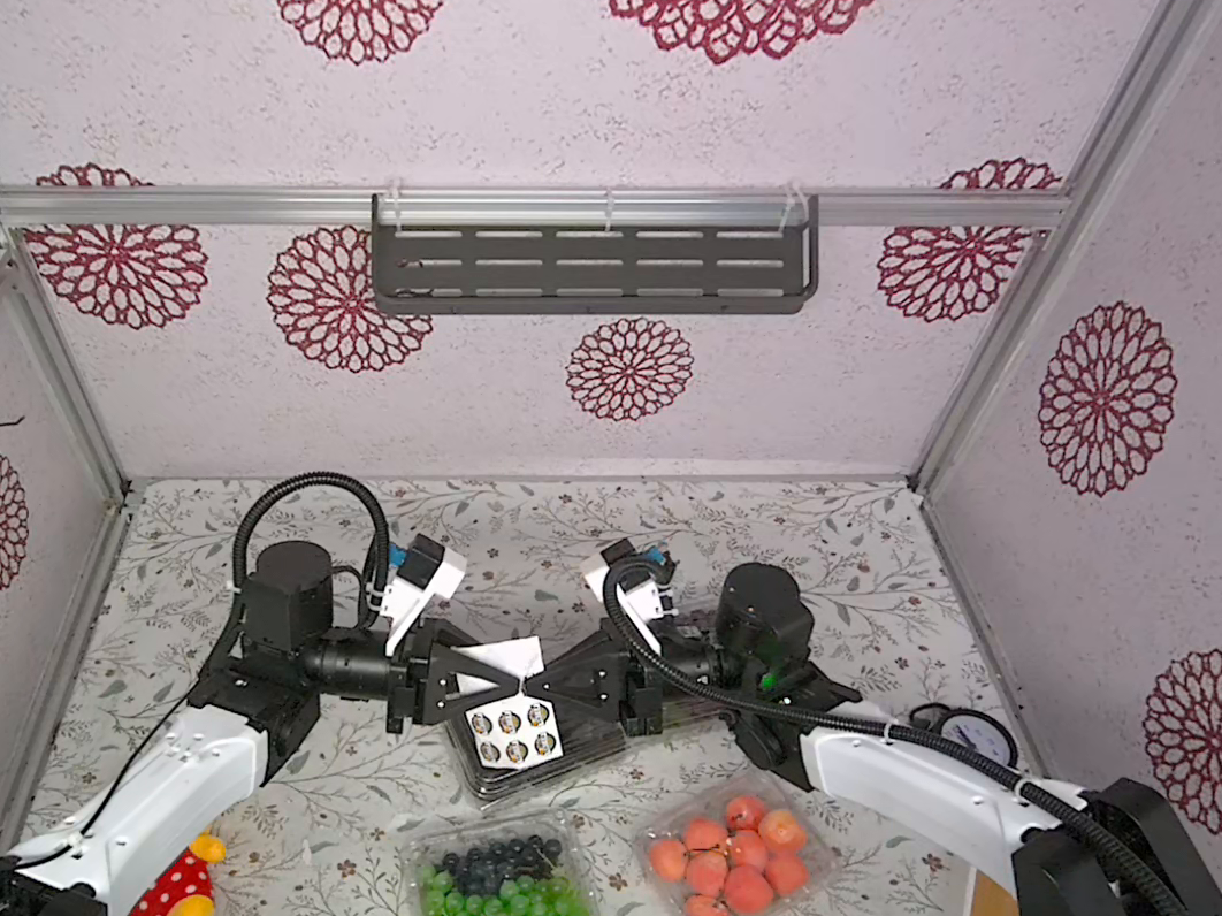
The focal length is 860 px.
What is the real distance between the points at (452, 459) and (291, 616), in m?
0.668
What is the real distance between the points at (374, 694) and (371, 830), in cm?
29.5
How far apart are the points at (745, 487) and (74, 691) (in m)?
0.933
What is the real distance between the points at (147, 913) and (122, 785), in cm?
35.4
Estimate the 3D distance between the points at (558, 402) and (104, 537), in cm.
68.1
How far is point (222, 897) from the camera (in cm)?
86.8
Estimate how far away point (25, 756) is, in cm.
101.7
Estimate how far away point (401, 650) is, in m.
0.658
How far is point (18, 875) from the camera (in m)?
0.447
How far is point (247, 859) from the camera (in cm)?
89.0
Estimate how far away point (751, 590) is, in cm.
64.0
